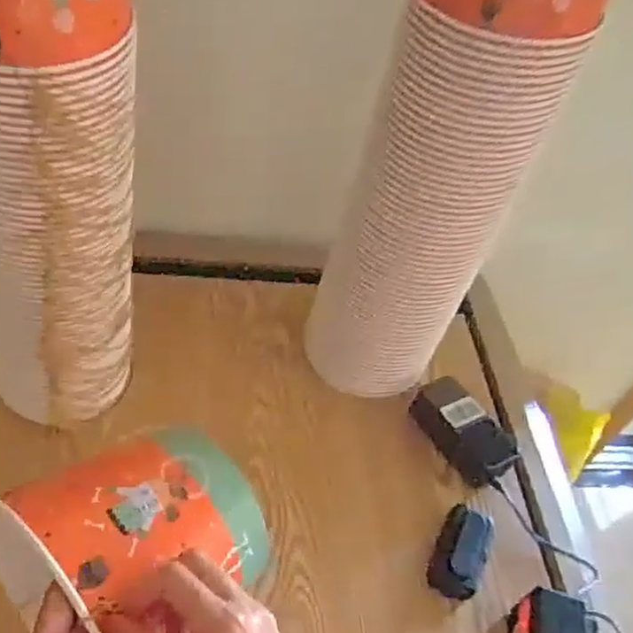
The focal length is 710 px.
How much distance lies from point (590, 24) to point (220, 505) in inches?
19.44

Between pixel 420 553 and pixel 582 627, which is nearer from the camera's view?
pixel 582 627

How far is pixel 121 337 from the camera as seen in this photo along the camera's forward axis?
0.760 meters

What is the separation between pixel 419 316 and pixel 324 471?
214 millimetres

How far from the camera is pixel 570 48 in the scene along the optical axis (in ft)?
2.164

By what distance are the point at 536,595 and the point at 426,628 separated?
114 millimetres

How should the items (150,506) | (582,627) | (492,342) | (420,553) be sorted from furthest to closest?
1. (492,342)
2. (420,553)
3. (582,627)
4. (150,506)

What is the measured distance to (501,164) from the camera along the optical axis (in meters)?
0.729

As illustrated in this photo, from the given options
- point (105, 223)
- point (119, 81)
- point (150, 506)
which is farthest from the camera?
point (105, 223)

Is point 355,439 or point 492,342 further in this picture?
point 492,342

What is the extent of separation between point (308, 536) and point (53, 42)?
56.6cm

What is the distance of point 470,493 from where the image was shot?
85.9 cm

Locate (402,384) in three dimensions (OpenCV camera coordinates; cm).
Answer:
(10.0, 9.2, 91.2)

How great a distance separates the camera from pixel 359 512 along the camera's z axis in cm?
82.9

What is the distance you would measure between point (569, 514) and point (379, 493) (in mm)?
227

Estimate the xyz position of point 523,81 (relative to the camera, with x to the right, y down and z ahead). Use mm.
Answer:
(169, -196, 676)

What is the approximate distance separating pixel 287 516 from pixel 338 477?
0.278 ft

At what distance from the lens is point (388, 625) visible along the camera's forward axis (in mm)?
744

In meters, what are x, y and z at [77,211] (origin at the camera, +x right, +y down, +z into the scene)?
(-0.205, -0.087, 0.585)

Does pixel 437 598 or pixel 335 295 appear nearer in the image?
pixel 437 598

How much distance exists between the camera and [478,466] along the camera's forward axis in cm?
87.4

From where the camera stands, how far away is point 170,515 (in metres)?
0.399

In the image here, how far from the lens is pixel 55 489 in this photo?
0.389 metres
